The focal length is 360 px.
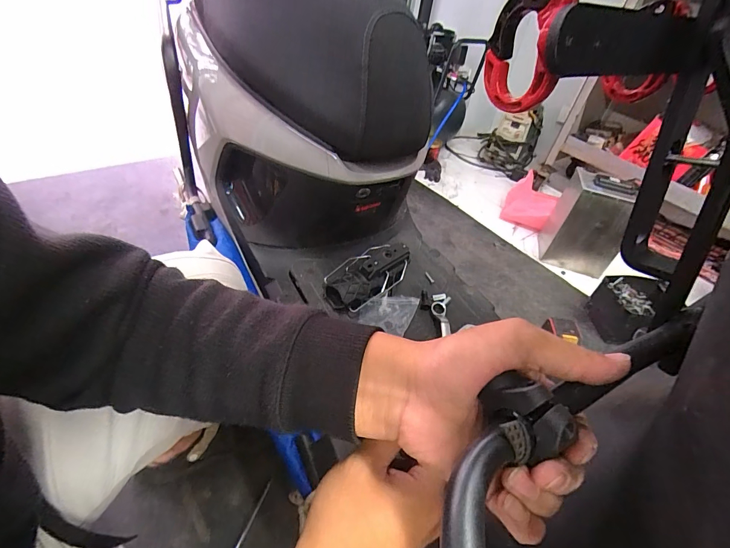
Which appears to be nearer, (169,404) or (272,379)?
(272,379)

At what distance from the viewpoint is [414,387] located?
0.717ft

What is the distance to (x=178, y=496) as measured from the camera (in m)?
0.69

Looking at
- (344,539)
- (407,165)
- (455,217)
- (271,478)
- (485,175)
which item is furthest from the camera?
(485,175)

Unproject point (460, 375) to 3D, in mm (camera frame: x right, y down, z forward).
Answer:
(54, 58, 208)

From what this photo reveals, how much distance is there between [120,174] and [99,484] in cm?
134.0

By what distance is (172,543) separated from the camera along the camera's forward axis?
646mm

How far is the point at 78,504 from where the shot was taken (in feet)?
1.32

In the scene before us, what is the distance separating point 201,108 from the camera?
679 millimetres

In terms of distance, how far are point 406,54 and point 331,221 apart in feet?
0.91

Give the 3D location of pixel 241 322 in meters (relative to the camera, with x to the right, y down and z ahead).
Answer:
(-0.092, 0.036, 0.272)

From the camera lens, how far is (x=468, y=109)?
206.5 centimetres

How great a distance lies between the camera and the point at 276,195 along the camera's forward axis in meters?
0.61

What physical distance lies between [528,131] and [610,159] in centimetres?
43.4

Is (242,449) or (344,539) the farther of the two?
(242,449)

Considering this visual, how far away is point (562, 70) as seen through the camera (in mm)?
189

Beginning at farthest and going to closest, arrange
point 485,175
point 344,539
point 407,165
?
1. point 485,175
2. point 407,165
3. point 344,539

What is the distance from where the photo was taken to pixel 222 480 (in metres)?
0.72

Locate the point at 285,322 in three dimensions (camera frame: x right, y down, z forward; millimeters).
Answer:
(-58, 36, 268)

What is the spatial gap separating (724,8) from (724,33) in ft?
0.04

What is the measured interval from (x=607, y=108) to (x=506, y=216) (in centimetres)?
79.9

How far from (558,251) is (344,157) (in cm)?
115.9

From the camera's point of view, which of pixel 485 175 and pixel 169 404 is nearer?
pixel 169 404
